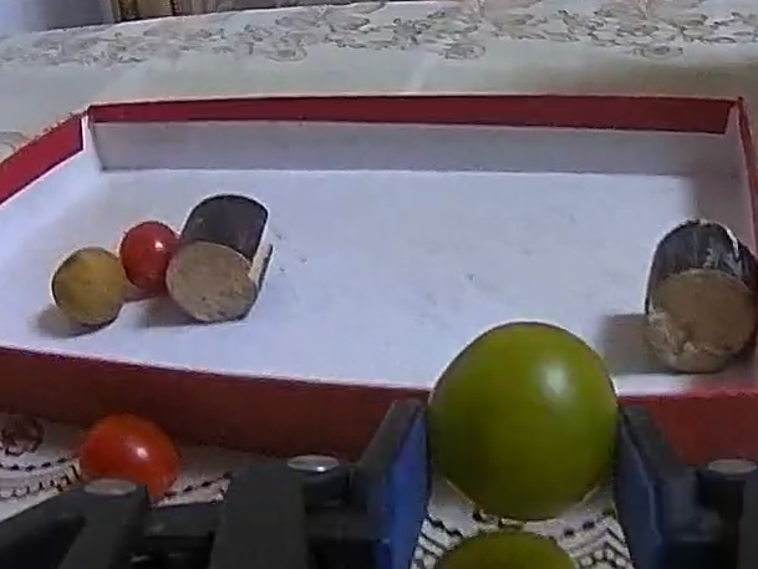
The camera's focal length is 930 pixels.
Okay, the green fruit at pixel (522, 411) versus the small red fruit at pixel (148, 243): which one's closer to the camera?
The closer one is the green fruit.

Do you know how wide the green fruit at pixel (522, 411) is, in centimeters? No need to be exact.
Approximately 3 centimeters.

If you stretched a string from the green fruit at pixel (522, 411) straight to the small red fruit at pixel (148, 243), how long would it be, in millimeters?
About 241 millimeters apart.

